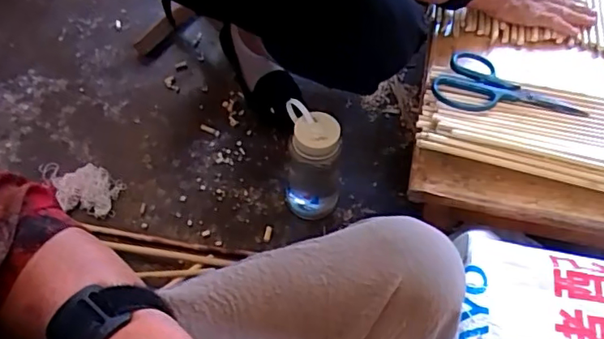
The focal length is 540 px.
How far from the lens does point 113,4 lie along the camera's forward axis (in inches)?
45.54

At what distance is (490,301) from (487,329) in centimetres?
2.6

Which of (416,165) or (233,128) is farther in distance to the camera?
(233,128)

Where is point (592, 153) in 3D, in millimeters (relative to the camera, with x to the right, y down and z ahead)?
(321, -17, 591)

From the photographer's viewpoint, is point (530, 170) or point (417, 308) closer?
point (417, 308)

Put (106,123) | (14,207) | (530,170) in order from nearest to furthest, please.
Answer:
(14,207), (530,170), (106,123)

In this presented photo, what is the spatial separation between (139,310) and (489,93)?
518 millimetres

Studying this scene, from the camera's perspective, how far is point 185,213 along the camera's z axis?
865mm

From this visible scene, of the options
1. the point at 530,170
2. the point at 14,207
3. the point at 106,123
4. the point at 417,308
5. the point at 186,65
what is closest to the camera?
the point at 14,207

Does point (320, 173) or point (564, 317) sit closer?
point (564, 317)

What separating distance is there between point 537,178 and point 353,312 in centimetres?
33.5

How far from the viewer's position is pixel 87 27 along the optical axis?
1.127 metres

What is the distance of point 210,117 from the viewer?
3.228ft

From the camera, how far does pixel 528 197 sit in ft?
1.956

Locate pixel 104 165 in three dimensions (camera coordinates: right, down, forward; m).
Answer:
(-0.332, -0.006, 0.915)

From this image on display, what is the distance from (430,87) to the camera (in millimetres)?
676

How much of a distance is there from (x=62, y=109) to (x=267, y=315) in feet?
2.536

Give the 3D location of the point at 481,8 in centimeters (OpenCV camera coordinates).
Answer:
(24.4, -21.9, 72.8)

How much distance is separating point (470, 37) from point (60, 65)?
79.0 cm

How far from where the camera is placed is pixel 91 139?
949mm

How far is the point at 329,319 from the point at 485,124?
0.368 metres

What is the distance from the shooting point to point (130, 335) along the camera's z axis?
10.06 inches

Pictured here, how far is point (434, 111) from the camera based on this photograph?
65.6 cm
